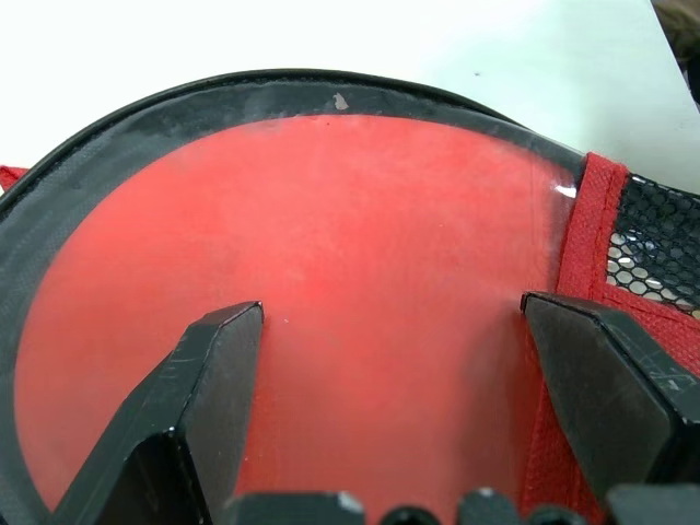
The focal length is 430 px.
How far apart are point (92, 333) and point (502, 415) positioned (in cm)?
10.1

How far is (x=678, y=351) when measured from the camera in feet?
0.326

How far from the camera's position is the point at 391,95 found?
148 mm

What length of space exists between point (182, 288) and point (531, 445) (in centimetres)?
9.3

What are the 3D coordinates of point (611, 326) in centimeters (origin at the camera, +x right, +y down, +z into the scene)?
(4.5, 1.1, 7.4)

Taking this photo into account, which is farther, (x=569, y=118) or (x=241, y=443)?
(x=569, y=118)

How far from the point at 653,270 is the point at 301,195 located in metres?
0.099

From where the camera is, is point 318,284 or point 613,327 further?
point 318,284

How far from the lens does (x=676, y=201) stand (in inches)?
4.70

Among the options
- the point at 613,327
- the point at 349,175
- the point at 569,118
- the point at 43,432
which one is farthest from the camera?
the point at 569,118

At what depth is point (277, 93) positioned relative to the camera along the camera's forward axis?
14.7 centimetres

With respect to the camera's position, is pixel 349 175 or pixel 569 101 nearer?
pixel 349 175

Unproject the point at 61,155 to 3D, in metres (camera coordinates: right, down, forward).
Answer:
(-0.086, -0.032, 0.127)

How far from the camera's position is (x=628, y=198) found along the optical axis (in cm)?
12.1

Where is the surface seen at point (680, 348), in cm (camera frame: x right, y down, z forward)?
(7.8, 2.0, 10.0)

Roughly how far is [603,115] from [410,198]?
123 millimetres

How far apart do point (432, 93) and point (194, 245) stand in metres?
0.093

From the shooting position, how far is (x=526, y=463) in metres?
0.093

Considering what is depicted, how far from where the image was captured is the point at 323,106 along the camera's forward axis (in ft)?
0.476

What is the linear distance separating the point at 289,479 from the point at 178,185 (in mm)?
88

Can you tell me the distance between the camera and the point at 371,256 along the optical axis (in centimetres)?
11.9

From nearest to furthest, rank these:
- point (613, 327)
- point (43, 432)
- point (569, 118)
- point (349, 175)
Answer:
point (613, 327) < point (43, 432) < point (349, 175) < point (569, 118)

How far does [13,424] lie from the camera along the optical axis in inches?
3.73
